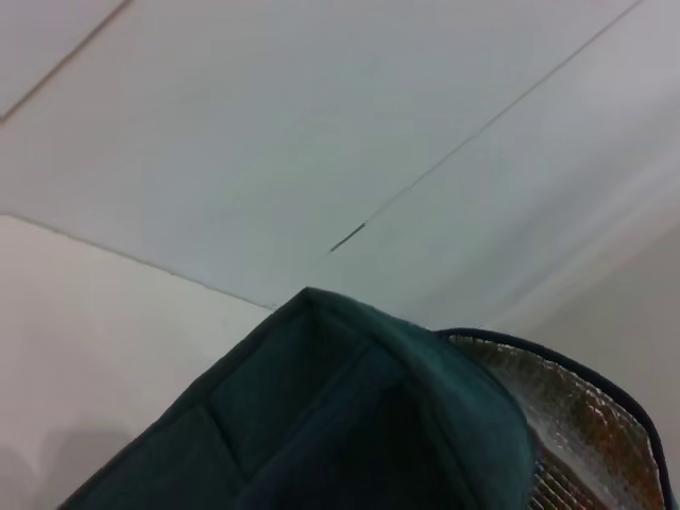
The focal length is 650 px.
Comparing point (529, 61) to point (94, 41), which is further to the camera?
point (529, 61)

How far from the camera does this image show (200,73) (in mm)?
397

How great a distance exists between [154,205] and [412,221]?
34.3 centimetres

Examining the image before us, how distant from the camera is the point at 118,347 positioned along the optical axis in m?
0.415

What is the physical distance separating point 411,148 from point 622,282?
120.5 centimetres

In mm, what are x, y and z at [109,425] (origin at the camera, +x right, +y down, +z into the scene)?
(-122, 92, 356)

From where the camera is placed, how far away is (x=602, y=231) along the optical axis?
48.86 inches

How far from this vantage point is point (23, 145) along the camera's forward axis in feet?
1.215

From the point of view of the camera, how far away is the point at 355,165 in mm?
573

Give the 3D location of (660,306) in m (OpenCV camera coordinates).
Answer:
(0.794, 0.118, 1.589)

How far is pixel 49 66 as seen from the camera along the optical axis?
33.9 cm

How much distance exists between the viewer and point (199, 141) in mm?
443

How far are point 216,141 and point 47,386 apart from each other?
0.654ft

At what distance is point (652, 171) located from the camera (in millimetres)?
1098

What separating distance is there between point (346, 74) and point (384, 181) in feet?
0.560

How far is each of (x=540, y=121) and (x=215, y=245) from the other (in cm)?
38.4

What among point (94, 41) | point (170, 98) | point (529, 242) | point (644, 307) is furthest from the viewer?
point (644, 307)

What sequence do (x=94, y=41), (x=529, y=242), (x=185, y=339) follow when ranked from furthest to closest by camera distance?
(x=529, y=242)
(x=185, y=339)
(x=94, y=41)

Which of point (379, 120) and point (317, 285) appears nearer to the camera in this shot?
point (379, 120)

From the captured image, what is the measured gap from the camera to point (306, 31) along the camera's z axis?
1.363 feet

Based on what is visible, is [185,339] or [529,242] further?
[529,242]

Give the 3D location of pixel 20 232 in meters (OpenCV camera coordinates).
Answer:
(-0.195, -0.016, 0.409)
